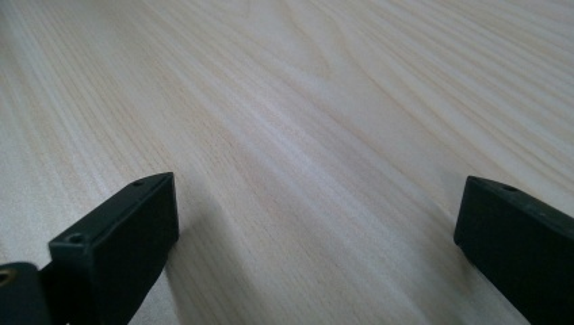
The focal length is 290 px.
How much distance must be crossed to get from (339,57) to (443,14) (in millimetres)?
62

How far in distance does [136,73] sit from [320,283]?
0.116m

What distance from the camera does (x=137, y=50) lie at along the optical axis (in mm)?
137

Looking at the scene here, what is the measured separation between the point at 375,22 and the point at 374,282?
0.119 metres

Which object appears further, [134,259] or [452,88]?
[452,88]

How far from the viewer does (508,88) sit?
0.124 meters

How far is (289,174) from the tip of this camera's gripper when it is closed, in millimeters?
10

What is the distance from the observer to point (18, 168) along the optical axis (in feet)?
0.362

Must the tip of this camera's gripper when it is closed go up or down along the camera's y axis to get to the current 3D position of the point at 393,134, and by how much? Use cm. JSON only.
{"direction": "up", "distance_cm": 1.9}

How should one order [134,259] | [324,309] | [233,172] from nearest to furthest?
1. [134,259]
2. [324,309]
3. [233,172]

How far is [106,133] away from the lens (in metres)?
0.117

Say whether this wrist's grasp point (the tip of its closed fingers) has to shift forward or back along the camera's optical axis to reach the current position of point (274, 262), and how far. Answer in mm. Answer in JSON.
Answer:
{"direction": "back", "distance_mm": 18}

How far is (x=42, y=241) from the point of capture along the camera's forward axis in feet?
0.322

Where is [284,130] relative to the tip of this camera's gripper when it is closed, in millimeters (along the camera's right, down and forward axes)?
(-9, -21, 3)

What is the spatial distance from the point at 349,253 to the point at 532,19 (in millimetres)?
149

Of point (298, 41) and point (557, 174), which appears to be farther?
point (298, 41)

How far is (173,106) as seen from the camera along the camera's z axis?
0.122 m

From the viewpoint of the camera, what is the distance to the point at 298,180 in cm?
10.6

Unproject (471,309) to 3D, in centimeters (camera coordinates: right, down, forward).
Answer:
(5.6, 4.4, 8.7)

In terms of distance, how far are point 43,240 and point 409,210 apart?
0.124m

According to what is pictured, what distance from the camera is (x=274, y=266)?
0.093 m

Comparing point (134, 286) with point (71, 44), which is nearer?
point (134, 286)

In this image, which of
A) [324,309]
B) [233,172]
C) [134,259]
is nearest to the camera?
[134,259]

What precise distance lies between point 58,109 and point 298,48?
107mm

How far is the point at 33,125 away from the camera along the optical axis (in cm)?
11.9

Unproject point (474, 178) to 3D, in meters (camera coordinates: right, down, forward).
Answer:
(0.053, 0.004, 0.081)

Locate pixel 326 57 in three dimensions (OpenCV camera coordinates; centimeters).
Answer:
(1.9, -4.8, 13.3)
